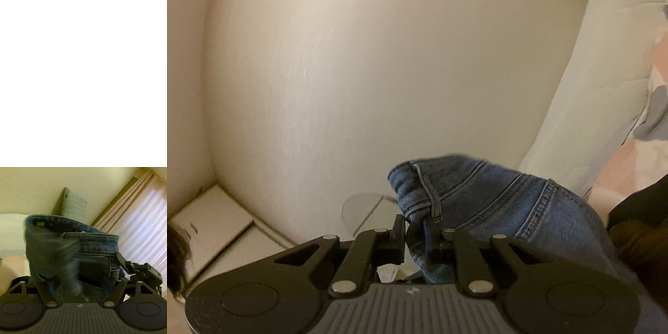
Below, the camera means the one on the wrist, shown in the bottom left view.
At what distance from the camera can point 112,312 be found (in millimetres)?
50

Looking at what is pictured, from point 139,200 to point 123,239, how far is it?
82.8 centimetres

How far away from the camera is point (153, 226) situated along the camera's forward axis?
136.6 cm

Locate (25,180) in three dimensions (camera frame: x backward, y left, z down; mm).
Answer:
(-352, 316, -392)

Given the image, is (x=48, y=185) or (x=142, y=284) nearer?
(x=142, y=284)

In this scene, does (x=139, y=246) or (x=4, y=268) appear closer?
(x=4, y=268)

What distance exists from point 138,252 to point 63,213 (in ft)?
4.915

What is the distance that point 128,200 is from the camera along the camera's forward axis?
142.2 cm

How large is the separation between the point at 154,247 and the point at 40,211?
6.017ft

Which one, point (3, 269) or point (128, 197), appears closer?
point (3, 269)

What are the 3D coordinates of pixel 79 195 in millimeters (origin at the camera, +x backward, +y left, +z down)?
(-865, 34, -556)

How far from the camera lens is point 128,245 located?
1.643 metres

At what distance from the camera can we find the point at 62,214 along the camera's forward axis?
28.45 inches

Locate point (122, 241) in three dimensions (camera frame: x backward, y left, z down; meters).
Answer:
(-1.673, -0.711, -0.177)

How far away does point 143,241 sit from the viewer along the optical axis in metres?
1.505

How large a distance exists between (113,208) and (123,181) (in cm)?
55.1

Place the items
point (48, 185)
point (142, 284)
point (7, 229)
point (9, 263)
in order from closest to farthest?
point (142, 284) → point (9, 263) → point (7, 229) → point (48, 185)

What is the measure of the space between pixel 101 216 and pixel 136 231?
0.708m

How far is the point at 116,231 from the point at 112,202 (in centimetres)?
57.3

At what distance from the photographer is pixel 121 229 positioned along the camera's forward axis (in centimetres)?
162.8

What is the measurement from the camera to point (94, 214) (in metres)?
1.538

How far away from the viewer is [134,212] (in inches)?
57.12

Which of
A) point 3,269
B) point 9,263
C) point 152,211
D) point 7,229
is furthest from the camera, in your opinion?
point 152,211
